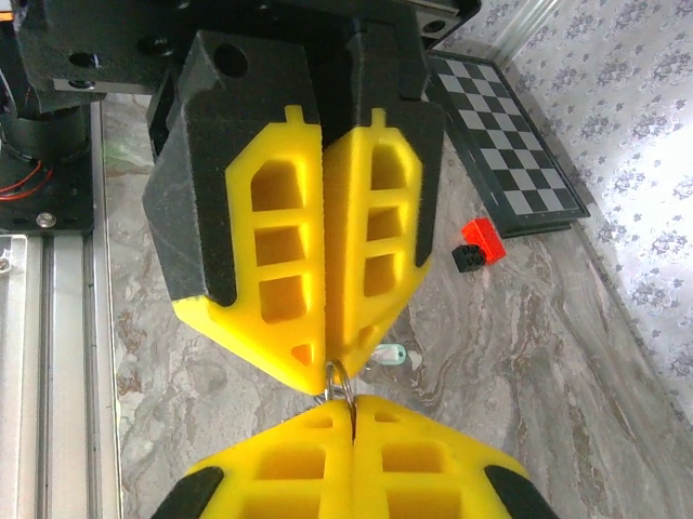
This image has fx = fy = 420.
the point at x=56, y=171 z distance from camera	15 in.
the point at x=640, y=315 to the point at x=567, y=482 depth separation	8 in.
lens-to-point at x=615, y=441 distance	21 in.
